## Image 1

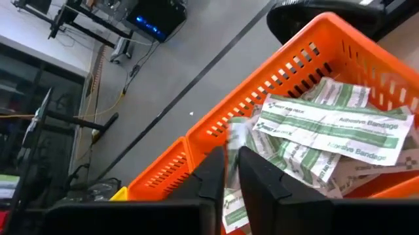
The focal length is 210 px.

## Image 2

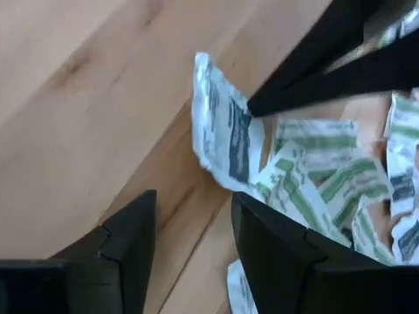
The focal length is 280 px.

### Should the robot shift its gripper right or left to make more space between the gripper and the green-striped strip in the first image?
left

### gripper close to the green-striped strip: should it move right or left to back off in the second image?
left

